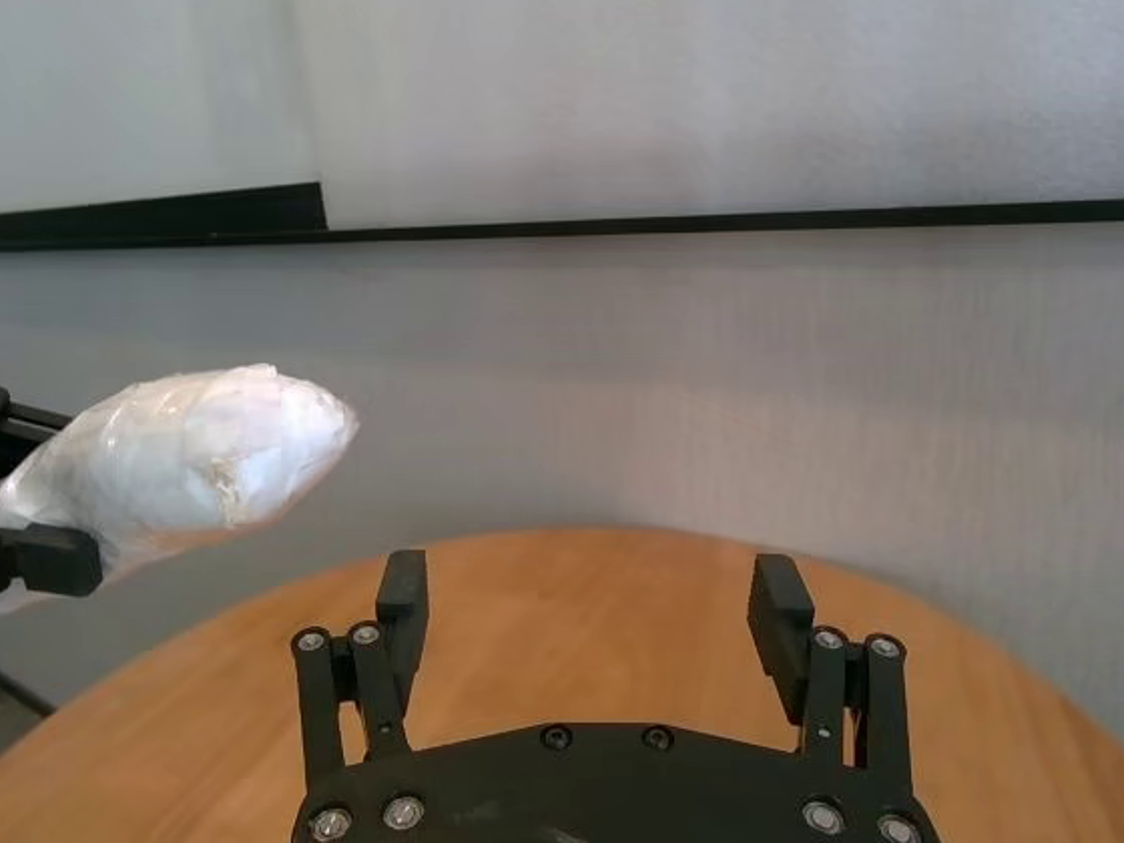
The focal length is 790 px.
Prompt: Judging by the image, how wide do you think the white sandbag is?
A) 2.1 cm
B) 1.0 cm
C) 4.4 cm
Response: C

